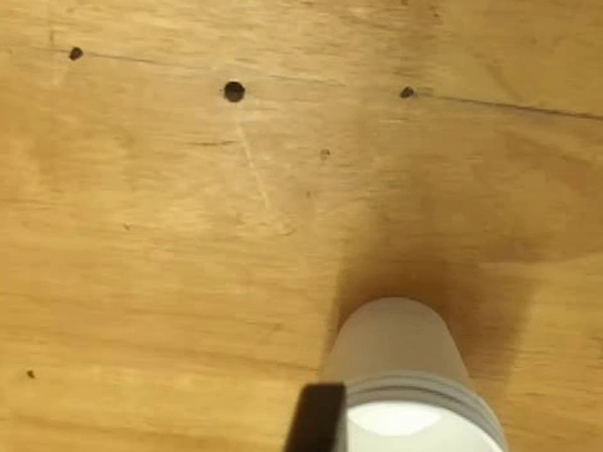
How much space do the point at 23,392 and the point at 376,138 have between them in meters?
0.221

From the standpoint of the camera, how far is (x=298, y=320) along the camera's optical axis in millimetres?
470

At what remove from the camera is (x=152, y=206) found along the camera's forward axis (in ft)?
1.501

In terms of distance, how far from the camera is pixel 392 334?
0.411 meters

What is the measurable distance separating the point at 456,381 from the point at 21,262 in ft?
0.738

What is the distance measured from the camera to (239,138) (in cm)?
44.3

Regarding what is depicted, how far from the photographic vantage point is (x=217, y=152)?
447 mm

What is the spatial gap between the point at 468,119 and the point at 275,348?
0.489 feet

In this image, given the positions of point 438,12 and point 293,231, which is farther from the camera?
point 293,231

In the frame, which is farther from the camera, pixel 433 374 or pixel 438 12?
pixel 438 12

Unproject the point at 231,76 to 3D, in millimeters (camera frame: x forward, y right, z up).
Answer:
(435, -30, 66)

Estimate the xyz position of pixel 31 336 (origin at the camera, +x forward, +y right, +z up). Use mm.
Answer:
(484, -131, -55)

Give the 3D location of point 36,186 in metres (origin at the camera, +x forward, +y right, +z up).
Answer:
(0.459, -0.120, 0.018)

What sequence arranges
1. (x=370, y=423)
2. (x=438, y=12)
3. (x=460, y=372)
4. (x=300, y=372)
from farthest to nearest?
1. (x=300, y=372)
2. (x=438, y=12)
3. (x=460, y=372)
4. (x=370, y=423)

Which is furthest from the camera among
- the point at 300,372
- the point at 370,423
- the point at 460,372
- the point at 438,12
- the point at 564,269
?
the point at 300,372

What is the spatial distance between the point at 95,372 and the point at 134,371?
0.063ft

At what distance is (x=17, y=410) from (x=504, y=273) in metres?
0.256

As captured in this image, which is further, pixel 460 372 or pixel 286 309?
pixel 286 309

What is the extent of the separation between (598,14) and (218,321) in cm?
23.0

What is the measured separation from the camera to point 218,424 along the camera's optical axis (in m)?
0.492

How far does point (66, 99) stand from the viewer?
1.460ft

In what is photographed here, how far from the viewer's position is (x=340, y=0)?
0.420 metres

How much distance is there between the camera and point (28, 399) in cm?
49.6
